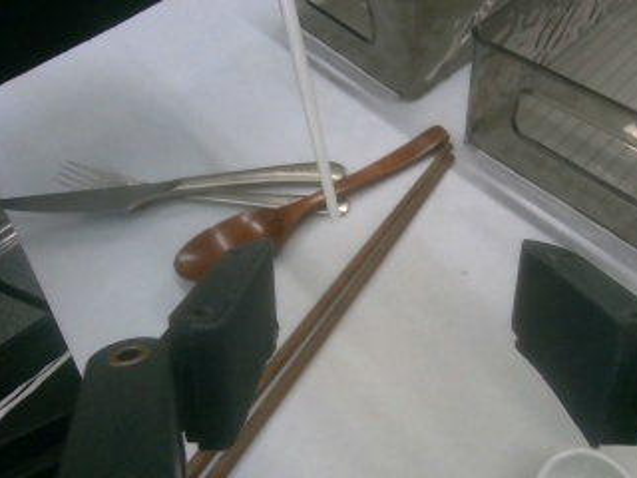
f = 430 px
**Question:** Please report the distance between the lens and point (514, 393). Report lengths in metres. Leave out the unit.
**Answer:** 0.192

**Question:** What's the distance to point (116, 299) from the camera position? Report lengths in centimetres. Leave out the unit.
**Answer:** 26.6

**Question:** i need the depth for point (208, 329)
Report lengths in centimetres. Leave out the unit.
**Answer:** 7.0

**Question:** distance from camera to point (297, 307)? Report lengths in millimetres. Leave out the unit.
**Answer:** 238

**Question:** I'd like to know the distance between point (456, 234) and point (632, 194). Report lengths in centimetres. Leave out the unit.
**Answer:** 8.7

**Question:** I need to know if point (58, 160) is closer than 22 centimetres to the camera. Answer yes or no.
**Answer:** no

